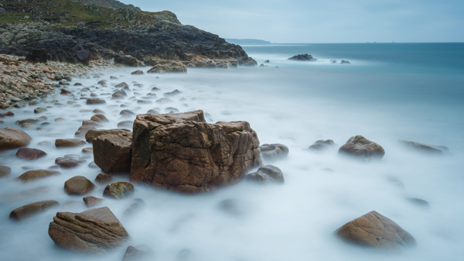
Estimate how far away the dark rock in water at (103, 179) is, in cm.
368.9
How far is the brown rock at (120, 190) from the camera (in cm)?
343.8
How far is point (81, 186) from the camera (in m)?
3.449
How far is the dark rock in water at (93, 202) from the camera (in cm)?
321.7
